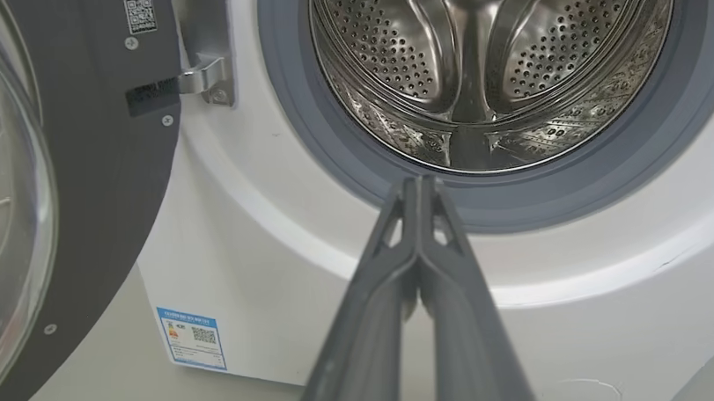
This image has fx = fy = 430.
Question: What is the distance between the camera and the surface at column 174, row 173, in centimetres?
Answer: 39.6

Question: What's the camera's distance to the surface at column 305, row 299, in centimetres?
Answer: 47.0

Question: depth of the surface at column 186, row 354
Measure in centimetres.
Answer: 59.0

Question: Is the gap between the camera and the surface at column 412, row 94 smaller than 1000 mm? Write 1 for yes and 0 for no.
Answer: 1

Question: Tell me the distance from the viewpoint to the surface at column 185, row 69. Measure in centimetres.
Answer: 31.8

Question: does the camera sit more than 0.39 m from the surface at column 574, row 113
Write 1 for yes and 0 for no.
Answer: 1

